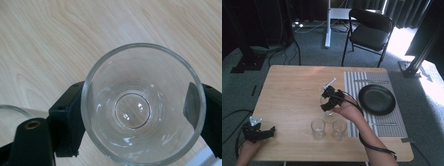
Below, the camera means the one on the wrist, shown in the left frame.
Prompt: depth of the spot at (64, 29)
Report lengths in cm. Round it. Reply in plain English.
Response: The spot at (64, 29) sits 26 cm from the camera.

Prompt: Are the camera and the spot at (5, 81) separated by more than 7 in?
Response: Yes.

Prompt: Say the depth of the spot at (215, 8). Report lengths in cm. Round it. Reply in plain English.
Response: In camera coordinates, the spot at (215, 8) has a depth of 27 cm.

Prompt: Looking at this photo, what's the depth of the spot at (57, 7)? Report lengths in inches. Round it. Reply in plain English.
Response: The spot at (57, 7) sits 11 in from the camera.

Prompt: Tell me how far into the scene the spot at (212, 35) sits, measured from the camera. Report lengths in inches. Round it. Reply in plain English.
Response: The camera is separated from the spot at (212, 35) by 10 in.

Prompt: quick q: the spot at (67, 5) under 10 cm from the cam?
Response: No.

